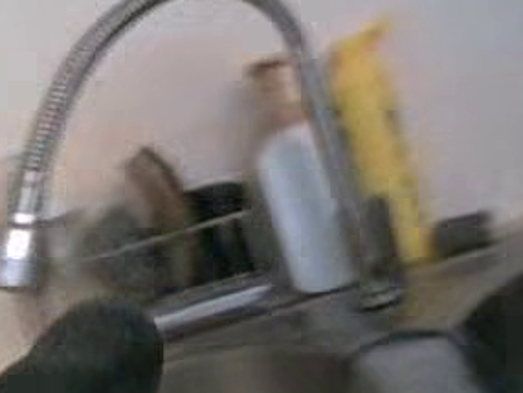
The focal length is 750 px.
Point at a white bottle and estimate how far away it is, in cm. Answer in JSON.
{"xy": [290, 173], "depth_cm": 55.9}
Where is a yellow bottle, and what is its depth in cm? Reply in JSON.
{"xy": [360, 78], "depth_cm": 57.4}
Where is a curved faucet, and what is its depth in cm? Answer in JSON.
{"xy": [13, 252], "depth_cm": 38.3}
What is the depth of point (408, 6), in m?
0.598
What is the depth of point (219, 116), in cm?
60.5
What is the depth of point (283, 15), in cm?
48.7
